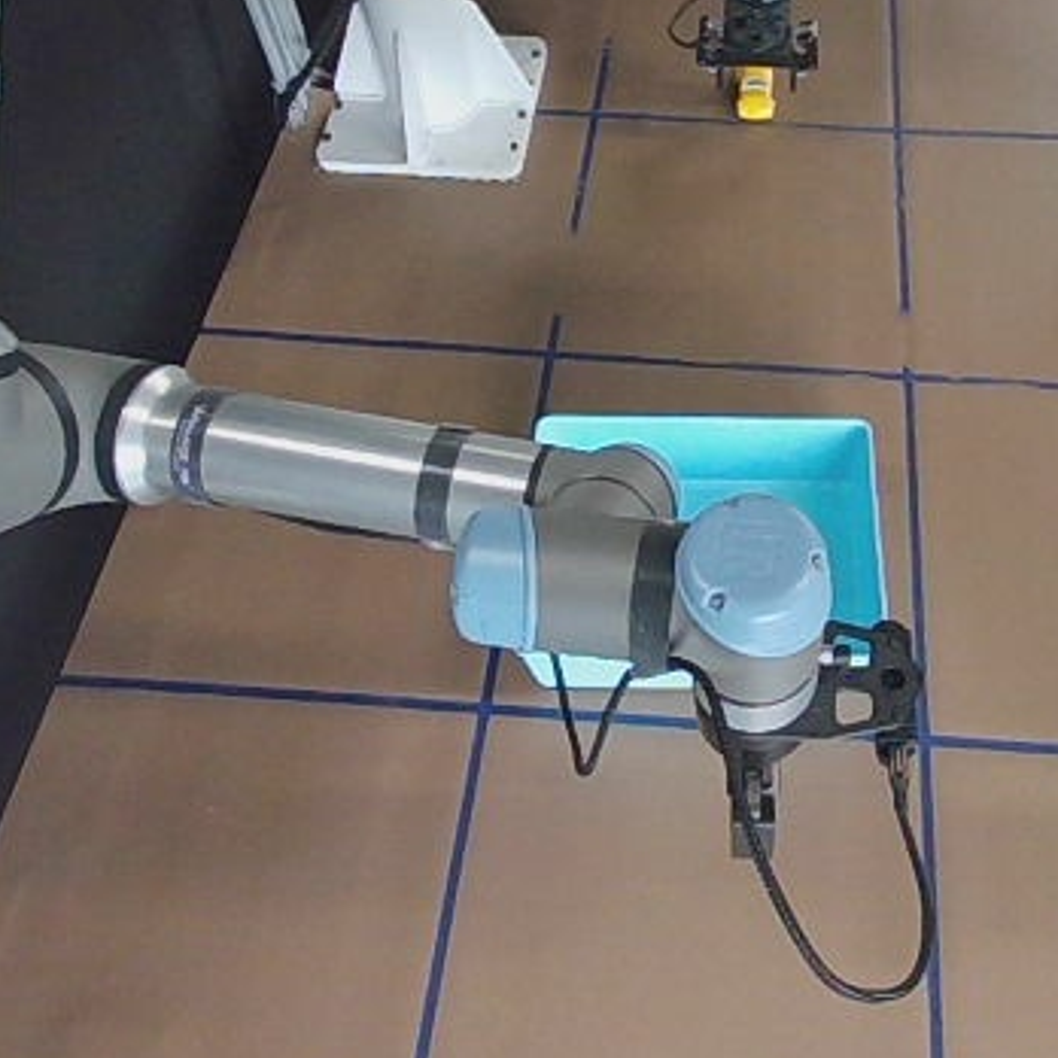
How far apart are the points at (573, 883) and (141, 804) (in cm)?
38.6
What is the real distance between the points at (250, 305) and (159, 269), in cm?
16.4
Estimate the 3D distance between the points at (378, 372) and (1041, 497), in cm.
72.3
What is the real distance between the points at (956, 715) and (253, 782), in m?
0.628
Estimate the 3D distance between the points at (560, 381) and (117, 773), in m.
0.558
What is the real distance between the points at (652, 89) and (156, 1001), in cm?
114.8
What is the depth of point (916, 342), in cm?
126.5
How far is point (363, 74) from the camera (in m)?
1.455
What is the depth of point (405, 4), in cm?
129.6
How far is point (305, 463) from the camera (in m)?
0.709
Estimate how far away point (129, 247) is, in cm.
128.2
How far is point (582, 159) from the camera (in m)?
1.436
